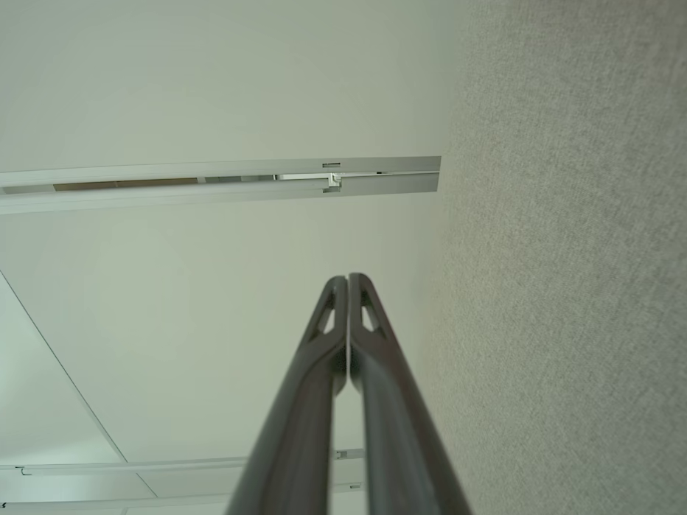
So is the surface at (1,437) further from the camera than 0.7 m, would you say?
Yes

